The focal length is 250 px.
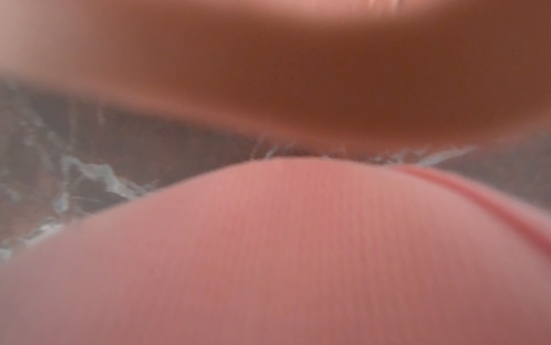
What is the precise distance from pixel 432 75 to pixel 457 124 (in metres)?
0.018

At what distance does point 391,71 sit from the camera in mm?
83

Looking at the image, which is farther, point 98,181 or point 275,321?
point 98,181

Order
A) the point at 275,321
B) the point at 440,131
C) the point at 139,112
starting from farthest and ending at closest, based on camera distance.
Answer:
the point at 139,112
the point at 440,131
the point at 275,321

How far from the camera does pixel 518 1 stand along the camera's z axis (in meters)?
0.073

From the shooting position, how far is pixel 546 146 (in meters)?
0.076

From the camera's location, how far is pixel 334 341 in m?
0.057

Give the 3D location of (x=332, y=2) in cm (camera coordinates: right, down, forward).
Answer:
(1.9, -5.2, 7.8)

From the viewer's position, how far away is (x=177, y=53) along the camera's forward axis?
0.095m

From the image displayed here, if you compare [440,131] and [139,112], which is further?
[139,112]

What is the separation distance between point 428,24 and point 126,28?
10.9 centimetres

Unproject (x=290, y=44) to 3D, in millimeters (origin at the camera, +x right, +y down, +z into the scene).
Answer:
(5, -41, 84)

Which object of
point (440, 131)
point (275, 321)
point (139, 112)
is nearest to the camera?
point (275, 321)

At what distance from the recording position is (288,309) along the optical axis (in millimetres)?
63

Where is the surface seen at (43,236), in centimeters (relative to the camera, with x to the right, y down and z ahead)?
(-9.8, 2.5, 11.9)

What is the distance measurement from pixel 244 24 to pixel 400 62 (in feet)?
0.181

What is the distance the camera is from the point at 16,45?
4.23 inches

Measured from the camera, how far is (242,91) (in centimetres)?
9.3

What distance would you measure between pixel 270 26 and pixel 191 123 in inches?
1.75

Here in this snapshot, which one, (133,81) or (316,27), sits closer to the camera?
(316,27)

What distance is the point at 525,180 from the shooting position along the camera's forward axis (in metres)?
0.079

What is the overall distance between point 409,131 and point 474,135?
2.2cm

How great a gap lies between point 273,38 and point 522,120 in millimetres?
88
